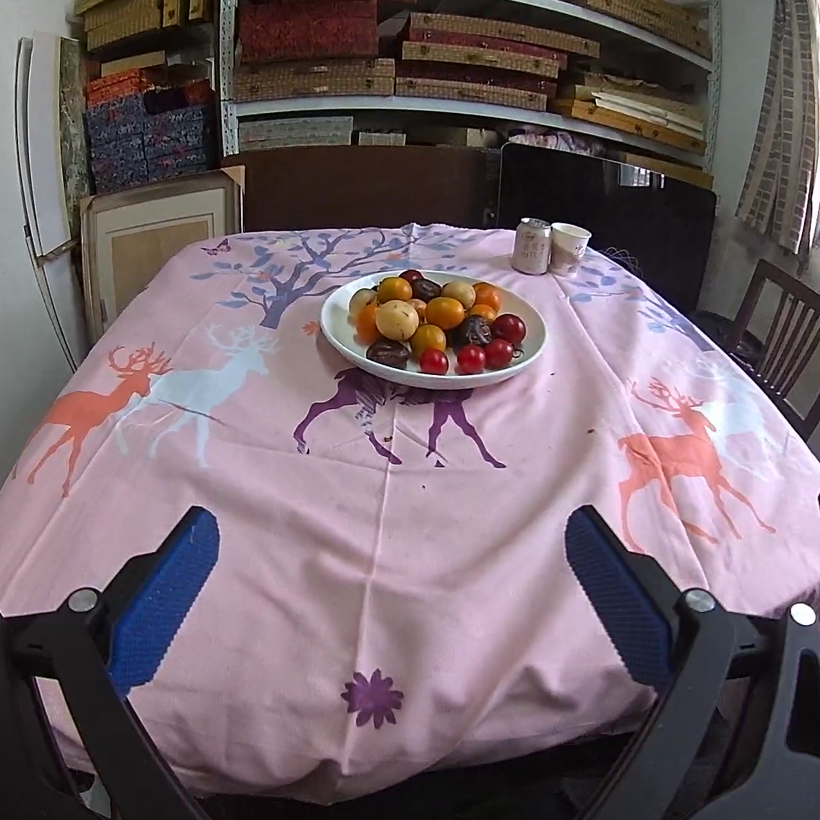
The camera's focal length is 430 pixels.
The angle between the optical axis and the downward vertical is 52°.
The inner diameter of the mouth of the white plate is 0.24 metres.
